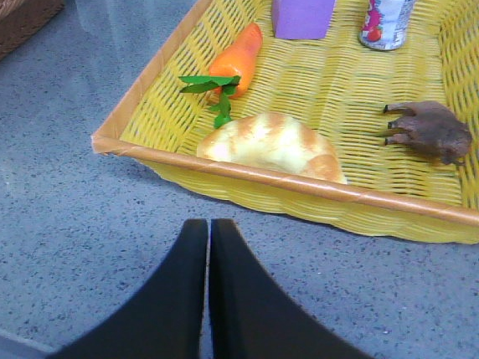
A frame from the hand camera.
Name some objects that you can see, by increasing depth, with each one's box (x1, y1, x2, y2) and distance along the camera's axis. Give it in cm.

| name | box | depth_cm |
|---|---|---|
| toy bread | [197, 112, 347, 183] | 30.8 |
| brown toy animal | [384, 101, 472, 165] | 32.0 |
| orange toy carrot | [209, 23, 263, 98] | 38.5 |

